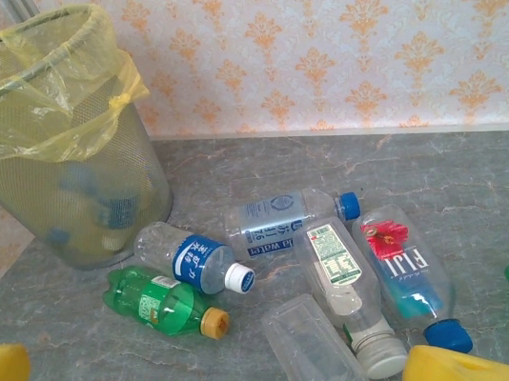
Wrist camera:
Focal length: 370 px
Taking the blue-labelled bottle near (418,290) as the reference point, is the blue-capped bottle near (198,260) to the right or to the left in the picture?
=> left
From the camera's view, to reach the green bottle near (165,303), which way must the blue-labelled bottle near (418,290) travel horizontally?
=> left
Does a forward translation of 6 inches leave the gripper's fingertips short of the point level with the green bottle near (165,303)?
=> yes
